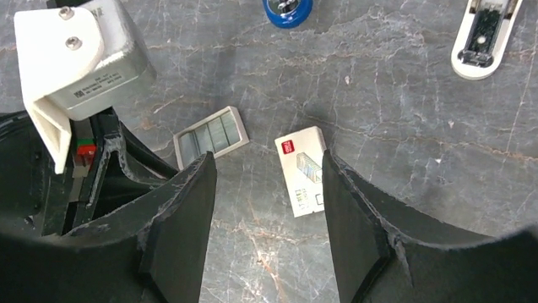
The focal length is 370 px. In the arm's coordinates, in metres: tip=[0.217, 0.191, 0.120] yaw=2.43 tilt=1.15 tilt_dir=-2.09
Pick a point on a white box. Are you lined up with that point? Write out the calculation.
White box: at (299, 145)
Spot straight below the gripper: (334, 177)
Error right in the picture: about -0.019 m
Error up in the picture: about 0.021 m
Picture right, in the arm's axes = (cos(yaw), sin(yaw)) = (cos(2.43), sin(2.43)) = (-0.757, 0.653)
Picture up, in the arm's axes = (-sin(yaw), cos(yaw)) = (-0.653, -0.757)
Move = error right * picture right + error up * picture up = -0.019 * (-0.757, 0.653) + 0.021 * (-0.653, -0.757) = (0.001, -0.028) m
Target = tip + move = (0.217, 0.191) + (0.001, -0.028) = (0.218, 0.163) m
Distance to move = sqrt(0.001^2 + (-0.028)^2) = 0.028 m
Lined up (within 0.02 m)? 0.028 >= 0.02, so no
